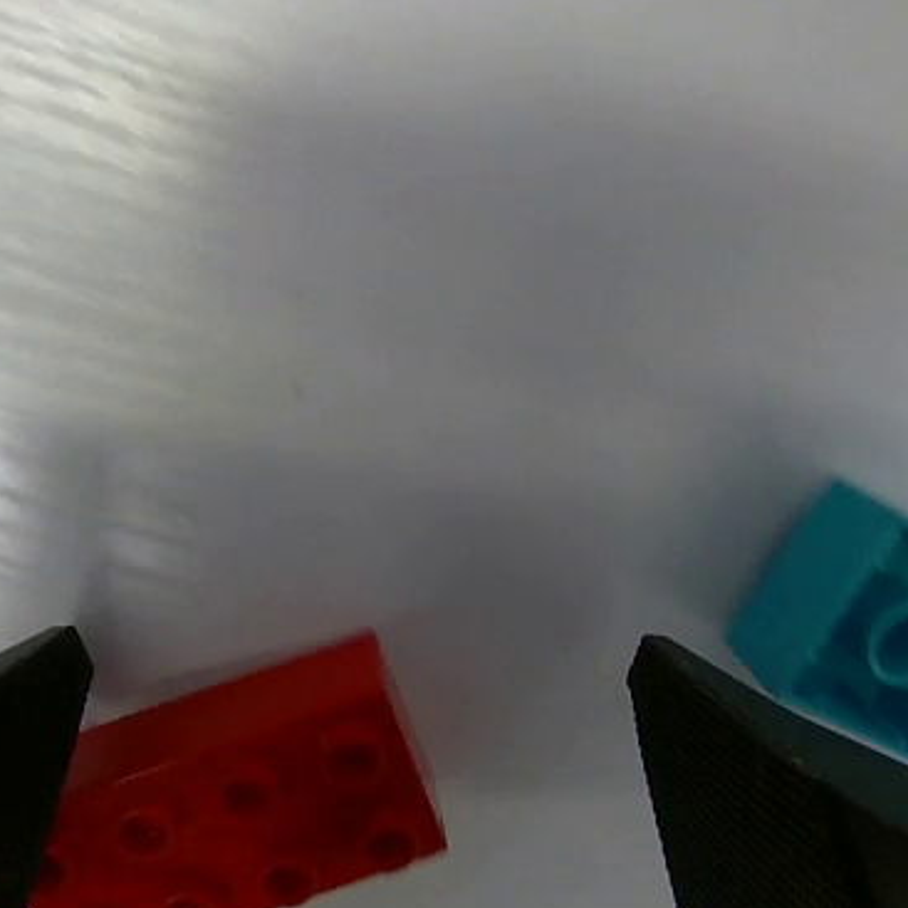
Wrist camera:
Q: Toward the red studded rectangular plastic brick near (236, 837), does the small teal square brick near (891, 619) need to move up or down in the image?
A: Down.
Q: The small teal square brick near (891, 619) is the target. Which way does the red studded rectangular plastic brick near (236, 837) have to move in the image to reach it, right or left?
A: Right.
